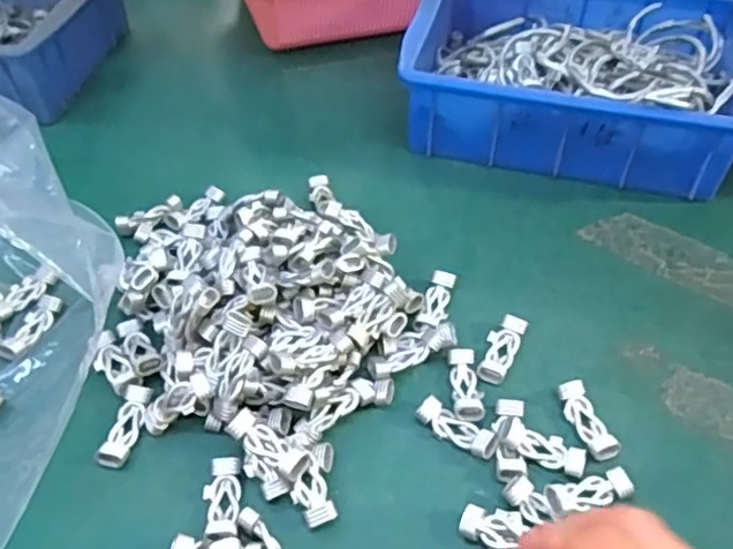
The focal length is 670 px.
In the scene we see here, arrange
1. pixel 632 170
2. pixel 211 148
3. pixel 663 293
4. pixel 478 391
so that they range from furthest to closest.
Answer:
pixel 211 148 → pixel 632 170 → pixel 663 293 → pixel 478 391

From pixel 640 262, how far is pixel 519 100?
0.439 ft

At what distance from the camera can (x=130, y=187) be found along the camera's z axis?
0.482 metres

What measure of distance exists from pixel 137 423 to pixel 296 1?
0.368 m

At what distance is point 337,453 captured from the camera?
1.155 ft

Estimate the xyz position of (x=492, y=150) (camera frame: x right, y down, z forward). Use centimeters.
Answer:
(9.2, -9.0, 49.2)

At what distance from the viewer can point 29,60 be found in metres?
0.500

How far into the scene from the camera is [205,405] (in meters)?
0.353

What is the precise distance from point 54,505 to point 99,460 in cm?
2.8

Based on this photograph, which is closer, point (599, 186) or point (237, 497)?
point (237, 497)

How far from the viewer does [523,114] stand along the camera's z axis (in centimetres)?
46.2

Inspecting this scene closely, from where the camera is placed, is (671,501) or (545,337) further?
(545,337)

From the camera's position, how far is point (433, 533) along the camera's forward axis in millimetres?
324

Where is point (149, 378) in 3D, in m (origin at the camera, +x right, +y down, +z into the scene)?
(-0.121, 0.058, 0.374)

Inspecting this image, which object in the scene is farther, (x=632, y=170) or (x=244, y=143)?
(x=244, y=143)

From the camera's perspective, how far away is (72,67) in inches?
21.99

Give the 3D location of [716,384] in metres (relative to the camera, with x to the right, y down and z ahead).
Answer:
(0.197, 0.062, 0.380)

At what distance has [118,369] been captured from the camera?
0.387 metres

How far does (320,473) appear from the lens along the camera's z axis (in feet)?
1.095

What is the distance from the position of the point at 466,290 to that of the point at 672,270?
0.135 metres

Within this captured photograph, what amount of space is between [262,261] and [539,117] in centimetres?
21.7

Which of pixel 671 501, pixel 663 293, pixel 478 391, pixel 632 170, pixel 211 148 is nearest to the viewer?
pixel 671 501

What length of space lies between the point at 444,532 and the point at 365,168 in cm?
27.5
